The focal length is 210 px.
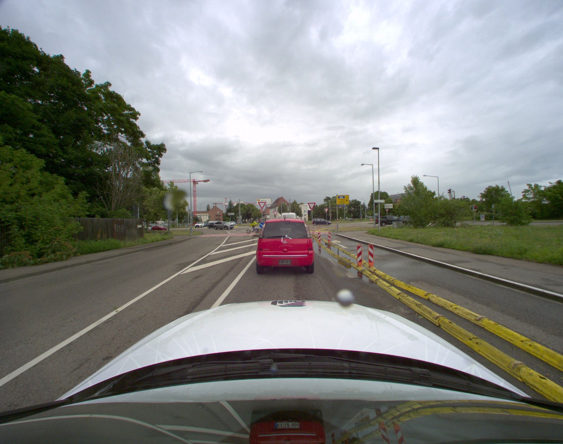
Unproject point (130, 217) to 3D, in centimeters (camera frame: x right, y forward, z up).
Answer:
(-1228, 1668, 23)

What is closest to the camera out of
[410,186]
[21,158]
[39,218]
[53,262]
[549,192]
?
[53,262]

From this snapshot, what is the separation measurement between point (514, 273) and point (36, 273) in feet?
47.4

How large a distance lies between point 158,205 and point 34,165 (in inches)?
1019

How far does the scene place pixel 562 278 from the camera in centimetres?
468

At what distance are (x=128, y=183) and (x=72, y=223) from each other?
7.05 m

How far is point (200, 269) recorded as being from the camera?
22.5ft

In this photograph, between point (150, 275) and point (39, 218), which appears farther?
point (39, 218)

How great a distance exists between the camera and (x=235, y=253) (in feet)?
32.5

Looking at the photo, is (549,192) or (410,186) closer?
(410,186)

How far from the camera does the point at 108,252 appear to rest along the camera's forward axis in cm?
1229

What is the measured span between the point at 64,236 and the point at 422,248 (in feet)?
54.5

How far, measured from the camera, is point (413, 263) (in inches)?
283

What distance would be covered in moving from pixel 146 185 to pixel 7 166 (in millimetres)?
13986

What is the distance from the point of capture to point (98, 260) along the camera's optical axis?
32.5ft

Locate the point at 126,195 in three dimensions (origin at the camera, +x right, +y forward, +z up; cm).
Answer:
(-1255, 1662, 200)

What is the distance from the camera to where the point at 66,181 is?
14639 millimetres

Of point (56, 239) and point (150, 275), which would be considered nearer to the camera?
point (150, 275)

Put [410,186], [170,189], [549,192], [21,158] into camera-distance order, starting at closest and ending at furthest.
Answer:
1. [21,158]
2. [410,186]
3. [170,189]
4. [549,192]

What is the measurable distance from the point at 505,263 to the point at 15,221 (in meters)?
17.8

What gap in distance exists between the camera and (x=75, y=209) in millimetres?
12403

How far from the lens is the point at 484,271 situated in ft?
18.3

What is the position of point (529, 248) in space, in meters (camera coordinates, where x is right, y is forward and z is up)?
(8.98, 7.75, -1.01)
